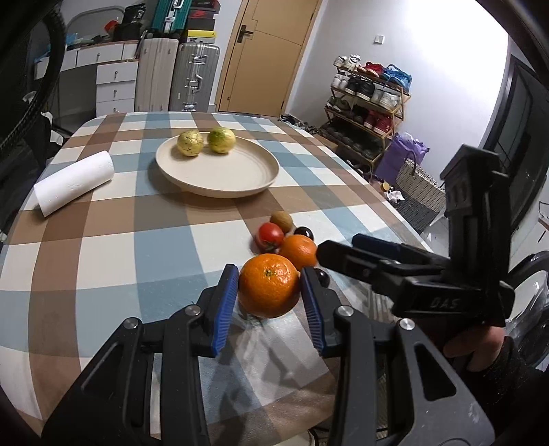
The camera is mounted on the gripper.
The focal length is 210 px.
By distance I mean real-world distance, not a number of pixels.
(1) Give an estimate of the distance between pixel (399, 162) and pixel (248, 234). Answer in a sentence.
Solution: The real-world distance between pixel (399, 162) and pixel (248, 234) is approximately 1.651 meters.
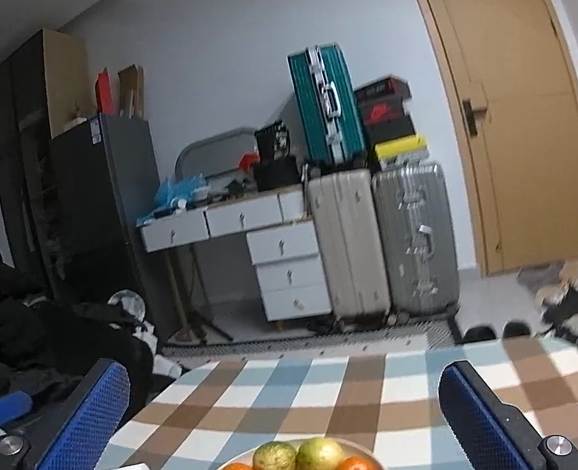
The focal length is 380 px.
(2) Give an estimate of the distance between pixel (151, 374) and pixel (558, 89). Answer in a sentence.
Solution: The real-world distance between pixel (151, 374) and pixel (558, 89) is approximately 2.746 meters.
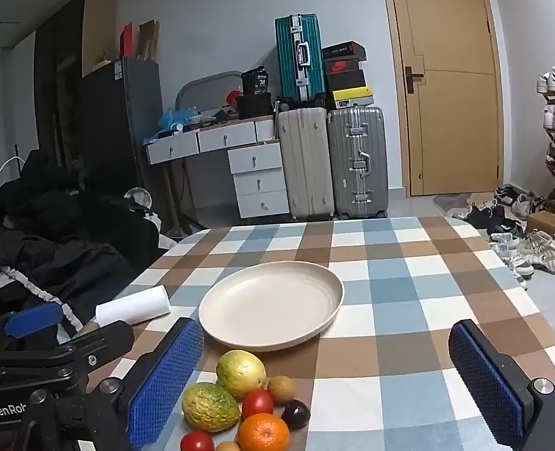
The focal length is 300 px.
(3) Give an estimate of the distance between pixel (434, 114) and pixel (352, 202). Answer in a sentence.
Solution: The real-world distance between pixel (434, 114) and pixel (352, 202) is approximately 1.120 meters.
